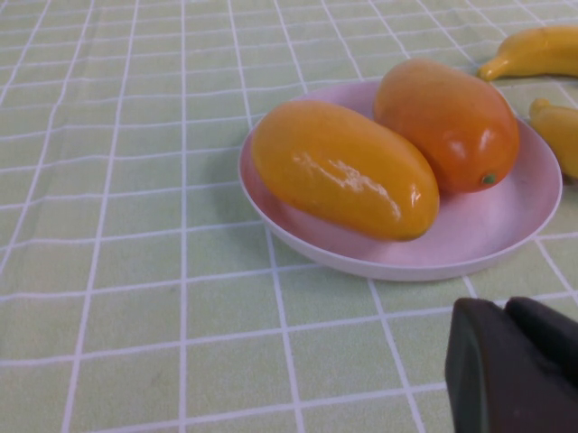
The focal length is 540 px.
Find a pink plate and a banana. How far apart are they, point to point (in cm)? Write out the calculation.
Pink plate: pixel (480, 227), depth ≈ 30.2 cm
Banana: pixel (538, 50), depth ≈ 40.7 cm
Difference in the image plane ≈ 15.4 cm
Depth difference = 40.7 - 30.2 = 10.5 cm
Distance = sqrt(difference in the image plane^2 + depth difference^2) = sqrt(15.4^2 + 10.5^2) = 18.6 cm
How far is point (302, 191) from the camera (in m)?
0.277
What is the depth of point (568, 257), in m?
0.285
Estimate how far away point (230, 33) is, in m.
0.510
